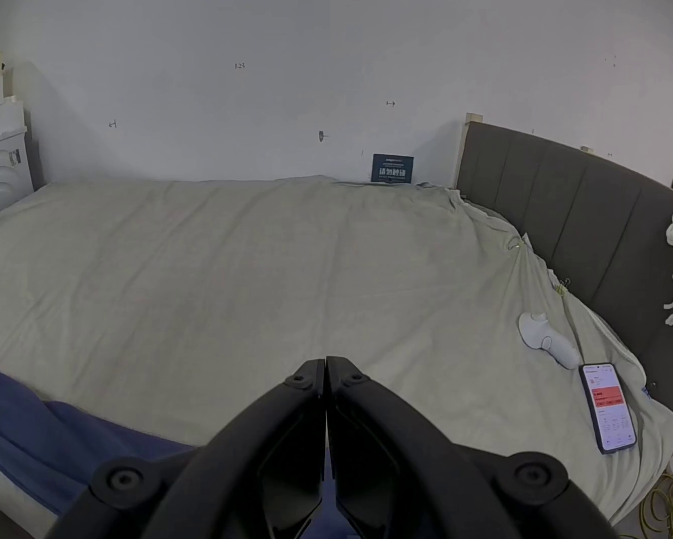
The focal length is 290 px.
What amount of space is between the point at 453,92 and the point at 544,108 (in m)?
0.52

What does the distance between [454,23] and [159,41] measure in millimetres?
1241

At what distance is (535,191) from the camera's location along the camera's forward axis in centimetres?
62.1

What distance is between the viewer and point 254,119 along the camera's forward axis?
100.8cm

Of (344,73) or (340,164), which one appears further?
(340,164)

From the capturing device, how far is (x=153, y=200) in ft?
2.68

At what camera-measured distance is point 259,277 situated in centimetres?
52.8

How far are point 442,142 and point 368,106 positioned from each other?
358 millimetres

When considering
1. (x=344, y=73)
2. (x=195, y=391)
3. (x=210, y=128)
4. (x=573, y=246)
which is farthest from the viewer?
(x=210, y=128)

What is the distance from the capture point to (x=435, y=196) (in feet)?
3.20

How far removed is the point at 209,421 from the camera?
0.29 metres

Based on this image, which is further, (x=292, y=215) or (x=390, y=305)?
(x=292, y=215)

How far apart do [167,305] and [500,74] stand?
144.4 centimetres

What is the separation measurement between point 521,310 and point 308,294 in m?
0.39

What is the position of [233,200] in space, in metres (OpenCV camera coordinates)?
(-0.326, -0.211, 0.846)

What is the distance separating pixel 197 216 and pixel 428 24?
3.682 ft

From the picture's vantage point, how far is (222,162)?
3.574 feet

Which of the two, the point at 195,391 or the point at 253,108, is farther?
the point at 253,108

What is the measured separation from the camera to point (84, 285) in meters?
0.43

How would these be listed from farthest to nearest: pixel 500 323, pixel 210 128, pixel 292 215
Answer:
1. pixel 210 128
2. pixel 292 215
3. pixel 500 323

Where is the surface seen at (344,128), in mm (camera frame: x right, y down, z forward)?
(33, -561, 1055)

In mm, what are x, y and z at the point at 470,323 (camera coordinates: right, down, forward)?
(223, 95, 444)

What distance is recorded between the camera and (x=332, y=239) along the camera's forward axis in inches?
26.18
